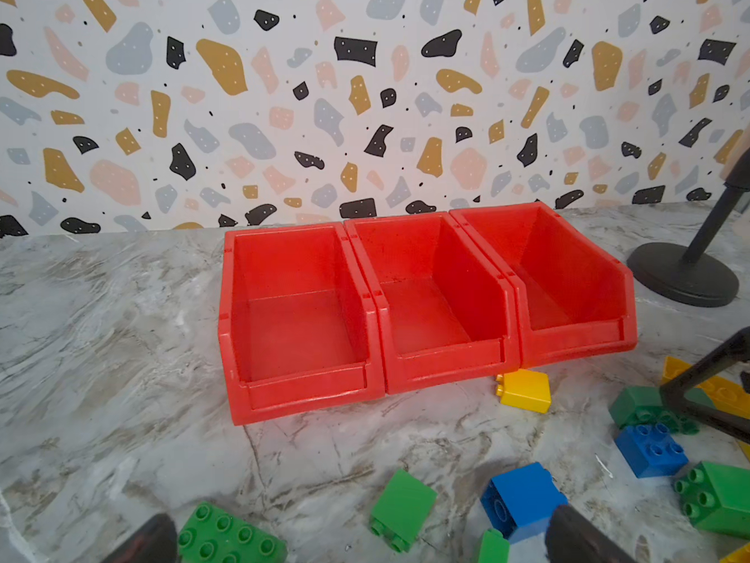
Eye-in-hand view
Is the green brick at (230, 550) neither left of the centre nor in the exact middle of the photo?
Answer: no
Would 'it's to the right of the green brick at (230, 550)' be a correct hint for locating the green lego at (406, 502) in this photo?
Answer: yes
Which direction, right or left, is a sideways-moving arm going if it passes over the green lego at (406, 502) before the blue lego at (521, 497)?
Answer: right
